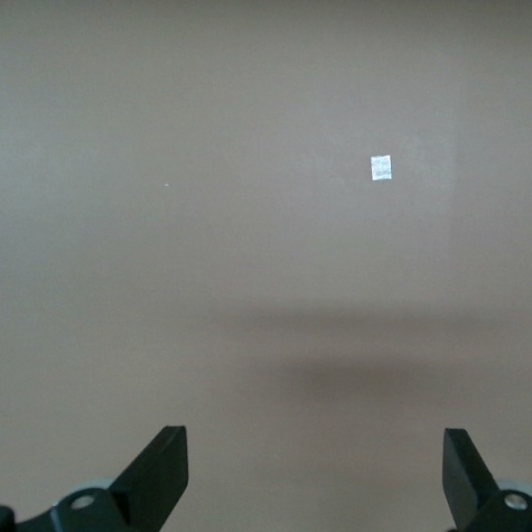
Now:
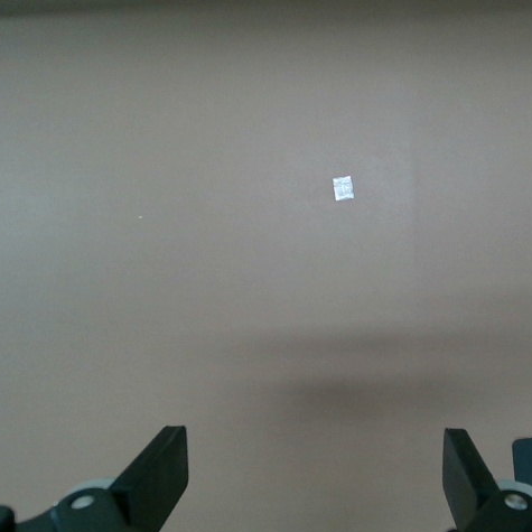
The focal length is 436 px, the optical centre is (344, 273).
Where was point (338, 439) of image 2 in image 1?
[358, 425]
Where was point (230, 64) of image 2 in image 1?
[269, 27]
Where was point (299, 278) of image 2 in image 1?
[329, 259]
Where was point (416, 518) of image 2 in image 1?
[431, 507]
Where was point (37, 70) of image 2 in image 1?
[63, 20]
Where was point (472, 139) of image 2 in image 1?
[520, 124]
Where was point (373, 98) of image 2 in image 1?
[419, 73]
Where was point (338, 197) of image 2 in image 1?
[375, 177]
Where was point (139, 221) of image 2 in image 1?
[165, 189]
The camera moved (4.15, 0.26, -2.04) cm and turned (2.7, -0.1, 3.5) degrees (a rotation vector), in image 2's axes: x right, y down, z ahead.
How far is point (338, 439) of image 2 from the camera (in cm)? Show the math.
Same point in image 1: (358, 425)
Lens distortion: small
Corrected for the turn = (358, 425) rotated by (-2.7, 0.1, -3.5) degrees = (369, 447)
Disparity in x = 369 − 338 = 31 px
Pixels from centre = 369 − 344 = 25 px
Depth = (focal length × move right − pixels from centre × move ahead) / disparity = (436 × 4.15 − 25 × (-2.04)) / 31 = (1809.4 − (-51)) / 31 = 1860.4 / 31 = 60.0 cm
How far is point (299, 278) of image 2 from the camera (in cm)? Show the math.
Same point in image 1: (329, 259)
Lens distortion: small
Corrected for the turn = (329, 259) rotated by (-2.7, 0.1, -3.5) degrees = (330, 280)
Disparity in x = 330 − 299 = 31 px
Pixels from centre = 330 − 344 = -14 px
Depth = (focal length × move right − pixels from centre × move ahead) / disparity = (436 × 4.15 − (-14) × (-2.04)) / 31 = (1809.4 − 28.56) / 31 = 1780.84 / 31 = 57.4 cm
